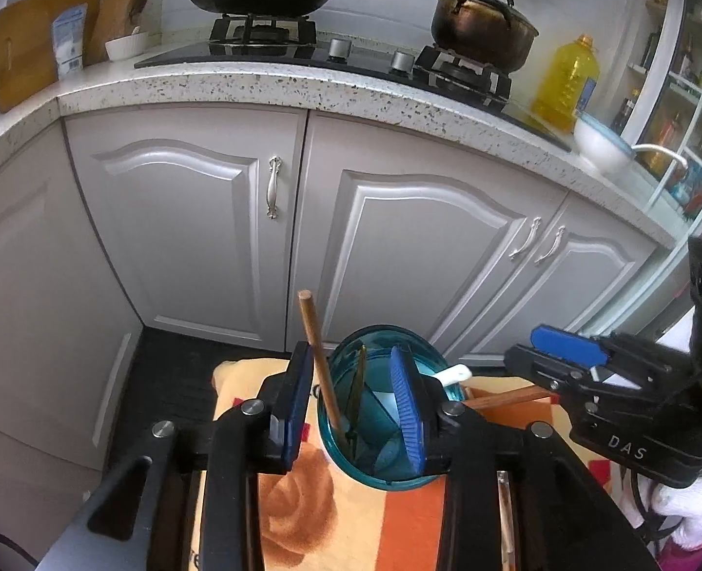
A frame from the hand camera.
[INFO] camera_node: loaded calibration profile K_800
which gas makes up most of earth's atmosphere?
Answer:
Nitrogen
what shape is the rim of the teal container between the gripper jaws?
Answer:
The rim is round.
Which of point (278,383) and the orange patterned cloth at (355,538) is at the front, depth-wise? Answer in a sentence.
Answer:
Looking at point (278,383) and the orange patterned cloth at (355,538), what sits nearer the lens is point (278,383).
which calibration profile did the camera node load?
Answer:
Profile K_800
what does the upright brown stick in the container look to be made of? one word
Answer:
Wood
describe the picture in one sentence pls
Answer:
A black gripper with blue pads is held over a teal container of utensils on an orange patterned cloth, with grey kitchen cabinets and a gas stove behind it.
